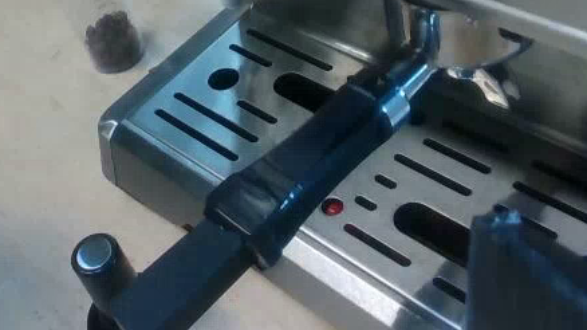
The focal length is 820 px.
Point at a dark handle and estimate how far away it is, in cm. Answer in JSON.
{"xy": [180, 286], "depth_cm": 26.7}
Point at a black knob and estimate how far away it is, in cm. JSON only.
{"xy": [103, 268], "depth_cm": 39.2}
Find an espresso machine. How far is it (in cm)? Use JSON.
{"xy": [406, 75], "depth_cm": 30.3}
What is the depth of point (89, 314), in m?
0.44
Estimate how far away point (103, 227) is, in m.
0.50
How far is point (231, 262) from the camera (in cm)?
27.1
